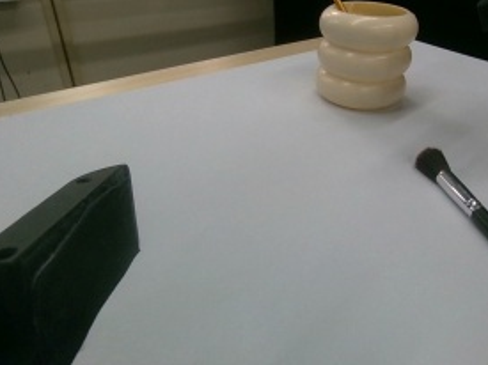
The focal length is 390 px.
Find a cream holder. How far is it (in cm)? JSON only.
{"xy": [369, 32], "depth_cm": 37.3}
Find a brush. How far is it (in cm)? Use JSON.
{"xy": [433, 165], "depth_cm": 31.1}
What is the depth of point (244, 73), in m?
0.506
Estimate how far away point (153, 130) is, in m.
0.367
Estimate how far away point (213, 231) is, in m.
0.255
